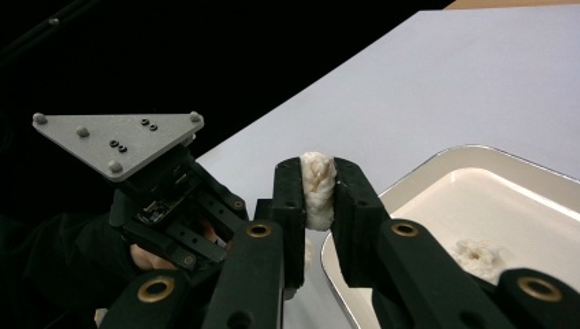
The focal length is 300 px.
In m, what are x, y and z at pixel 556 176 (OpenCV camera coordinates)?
(0.157, 0.007, 0.174)

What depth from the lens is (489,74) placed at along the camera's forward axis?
30.5 centimetres

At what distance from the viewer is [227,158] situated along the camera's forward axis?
1.545 feet

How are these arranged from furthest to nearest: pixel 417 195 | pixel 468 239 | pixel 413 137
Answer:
1. pixel 413 137
2. pixel 417 195
3. pixel 468 239

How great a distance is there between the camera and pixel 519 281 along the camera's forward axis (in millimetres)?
56

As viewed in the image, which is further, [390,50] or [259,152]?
[390,50]

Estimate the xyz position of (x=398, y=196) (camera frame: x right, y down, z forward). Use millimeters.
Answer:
(86, 26, 234)

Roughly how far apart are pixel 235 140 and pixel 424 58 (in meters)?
0.311

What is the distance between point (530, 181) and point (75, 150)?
27.3cm

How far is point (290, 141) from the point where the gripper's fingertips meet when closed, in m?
0.300

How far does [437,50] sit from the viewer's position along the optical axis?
400mm

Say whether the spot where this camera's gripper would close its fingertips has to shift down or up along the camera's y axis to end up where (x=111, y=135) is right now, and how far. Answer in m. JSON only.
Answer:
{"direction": "up", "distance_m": 0.023}

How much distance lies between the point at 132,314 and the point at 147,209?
0.158m

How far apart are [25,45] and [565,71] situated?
1.262 m

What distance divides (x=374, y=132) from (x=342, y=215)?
0.263 meters

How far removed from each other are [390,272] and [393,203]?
0.591 feet

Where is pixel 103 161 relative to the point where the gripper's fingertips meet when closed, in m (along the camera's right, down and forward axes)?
(-0.107, -0.008, 0.044)

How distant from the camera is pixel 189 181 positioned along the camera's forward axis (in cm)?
21.0

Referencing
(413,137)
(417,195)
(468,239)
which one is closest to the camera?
(468,239)

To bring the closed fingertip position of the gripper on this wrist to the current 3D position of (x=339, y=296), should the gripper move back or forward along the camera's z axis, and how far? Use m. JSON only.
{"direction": "forward", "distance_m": 0.075}

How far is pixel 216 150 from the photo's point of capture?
1.691 feet

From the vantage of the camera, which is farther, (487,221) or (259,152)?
(259,152)

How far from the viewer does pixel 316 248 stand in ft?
0.816

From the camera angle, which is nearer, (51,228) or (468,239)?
(468,239)

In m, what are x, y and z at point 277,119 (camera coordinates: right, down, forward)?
(-0.020, -0.072, 0.486)

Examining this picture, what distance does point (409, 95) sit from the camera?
35.1 centimetres

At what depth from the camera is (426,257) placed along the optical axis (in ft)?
0.201
